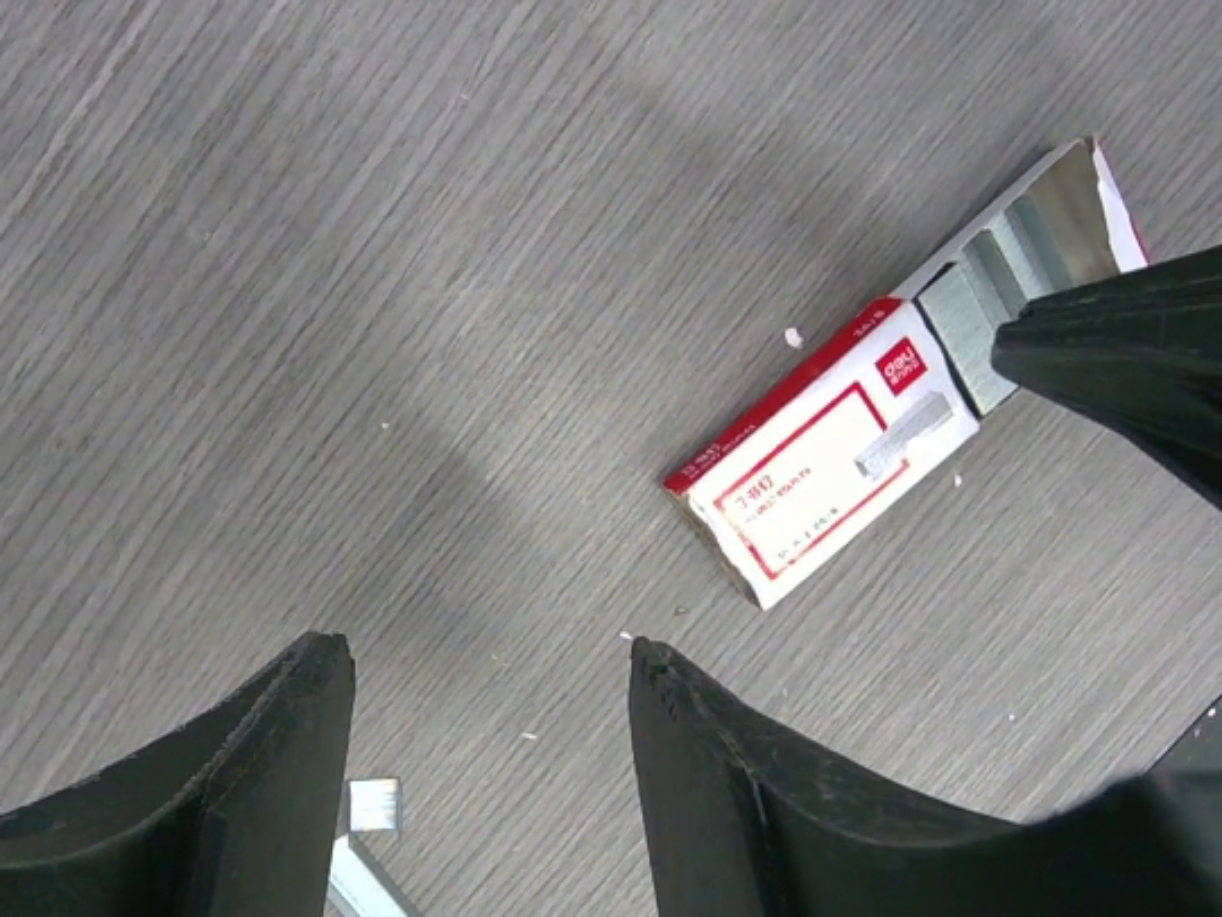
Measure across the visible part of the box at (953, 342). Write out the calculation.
True size ≈ 12.1 cm
Edge pixels: (716, 547), (1121, 198)
Size in the image = √((1121 − 716)² + (547 − 198)²) = 535 px
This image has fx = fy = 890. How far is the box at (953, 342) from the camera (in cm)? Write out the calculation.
Distance from the camera = focal length × true size ÷ size in the image = 890 × 12.1 ÷ 535 = 20.1 cm
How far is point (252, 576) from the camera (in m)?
0.194
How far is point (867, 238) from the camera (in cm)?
20.2
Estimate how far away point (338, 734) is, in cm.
13.8
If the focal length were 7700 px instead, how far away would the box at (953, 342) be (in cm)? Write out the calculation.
Distance from the camera = focal length × true size ÷ size in the image = 7700 × 12.1 ÷ 535 = 174.1 cm
